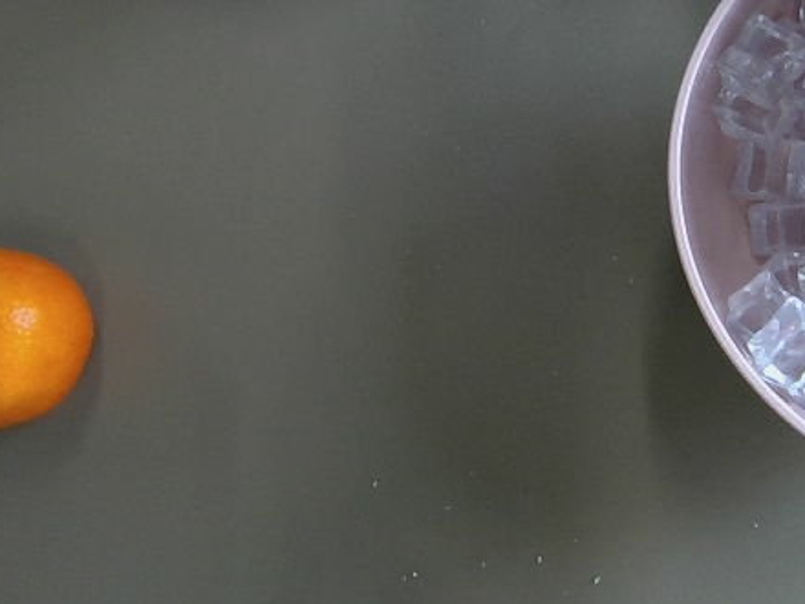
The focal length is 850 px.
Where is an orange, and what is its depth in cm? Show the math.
Location: (10, 312)
Endpoints: (11, 249), (11, 425)
Span in the image = 425 - 249 = 176 px
True span: about 6.9 cm
Depth = focal length * true span / span in the image = 850 * 6.9 / 176 = 33.3 cm
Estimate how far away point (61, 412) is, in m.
0.365
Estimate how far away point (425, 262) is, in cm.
36.4
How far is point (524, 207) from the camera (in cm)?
36.5
